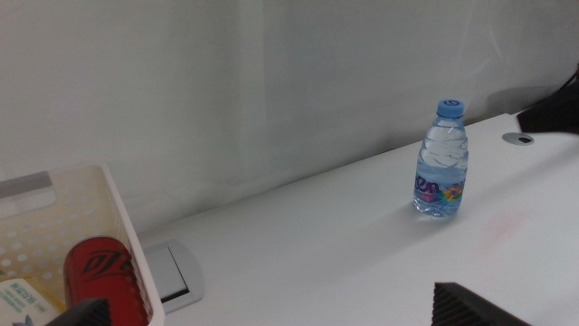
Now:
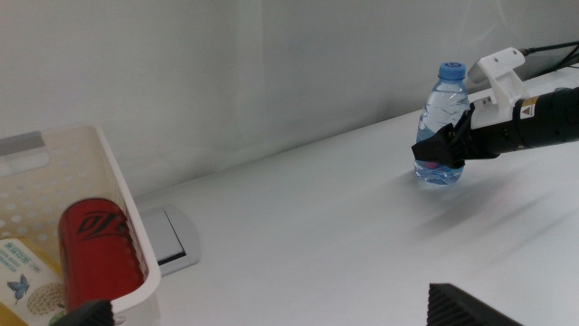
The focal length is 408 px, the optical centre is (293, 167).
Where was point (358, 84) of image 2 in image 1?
[357, 118]
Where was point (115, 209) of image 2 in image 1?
[120, 248]
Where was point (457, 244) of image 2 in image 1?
[459, 277]
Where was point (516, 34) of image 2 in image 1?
[511, 66]
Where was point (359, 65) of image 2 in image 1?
[358, 100]
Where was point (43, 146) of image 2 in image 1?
[51, 185]
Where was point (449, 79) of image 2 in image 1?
[447, 117]
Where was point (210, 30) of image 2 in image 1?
[213, 71]
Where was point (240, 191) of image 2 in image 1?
[242, 226]
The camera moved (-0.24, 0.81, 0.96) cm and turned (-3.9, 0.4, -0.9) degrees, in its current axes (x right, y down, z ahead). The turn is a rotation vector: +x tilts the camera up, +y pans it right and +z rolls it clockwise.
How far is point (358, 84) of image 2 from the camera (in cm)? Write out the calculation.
Match in image 1: (357, 118)
Lens distortion: small
Without the rotation = (357, 118) rotated by (3.9, -0.4, 0.9) degrees = (356, 91)
Shift in y = 91 − 84 = 7 px, too small to triangulate
Depth by eye ≈ 65.2 cm
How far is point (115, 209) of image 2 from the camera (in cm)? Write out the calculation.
Match in image 1: (120, 248)
Lens distortion: small
Without the rotation = (120, 248) rotated by (3.9, -0.4, 0.9) degrees = (118, 217)
Shift in y = 217 − 209 = 8 px, too small to triangulate
Depth by eye ≈ 36.0 cm
